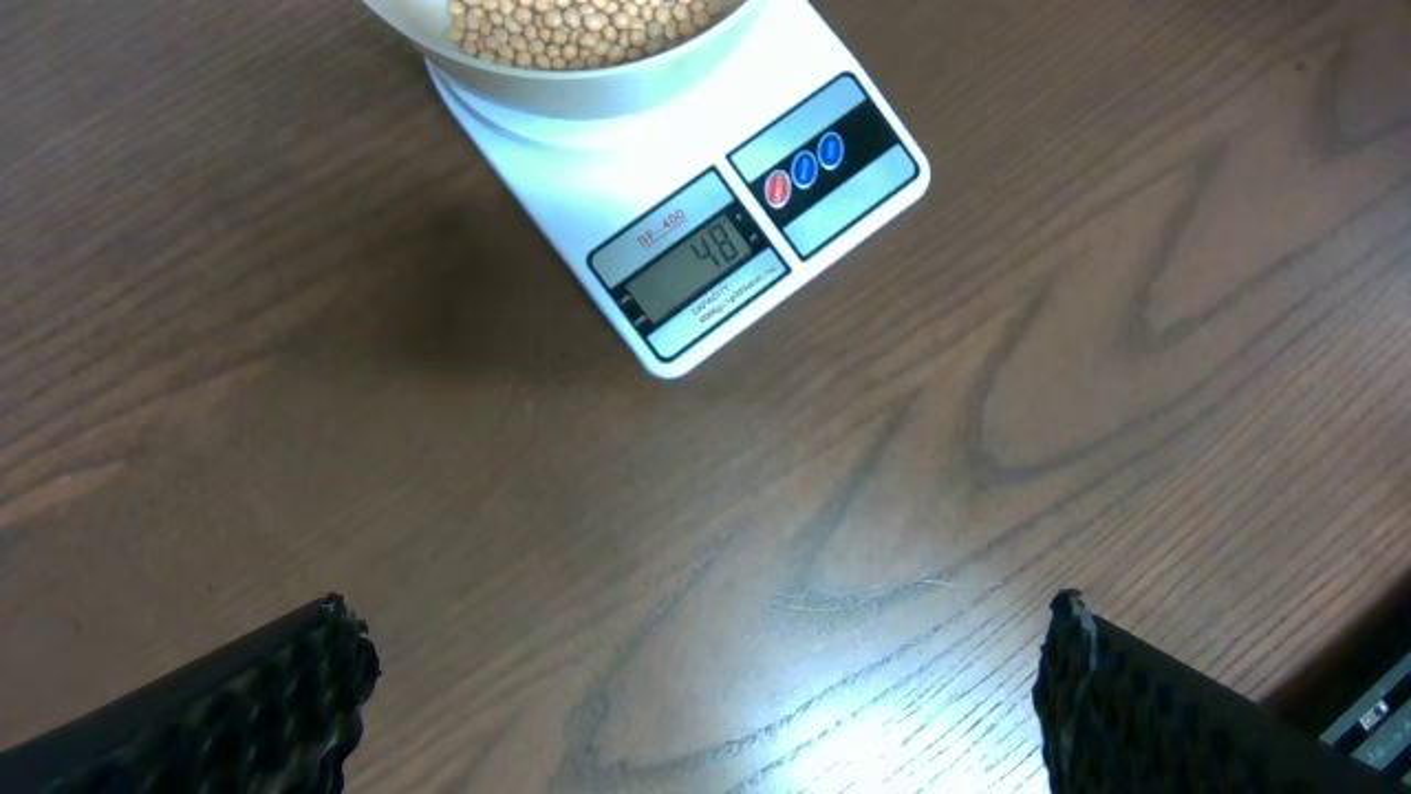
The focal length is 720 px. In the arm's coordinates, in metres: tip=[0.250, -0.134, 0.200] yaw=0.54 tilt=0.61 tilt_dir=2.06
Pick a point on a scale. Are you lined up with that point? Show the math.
Scale: at (702, 199)
Spot straight below the gripper: (688, 553)
Gap right in the image ≈ 0.003 m
Gap up in the image ≈ 0.146 m
Image right, in the arm's axes = (cos(yaw), sin(yaw)) = (cos(0.54), sin(0.54)) = (0.858, 0.514)
Image up, in the arm's axes = (-sin(yaw), cos(yaw)) = (-0.514, 0.858)
Move = gap right × image right + gap up × image up = 0.003 × (0.858, 0.514) + 0.146 × (-0.514, 0.858) = (-0.072, 0.127) m
Goal = tip + move = (0.250, -0.134) + (-0.072, 0.127) = (0.178, -0.007) m
Distance to move = √((-0.072)² + 0.127²) = 0.146 m
Lined up (within 0.02 m)? 0.146 ≥ 0.02, so no
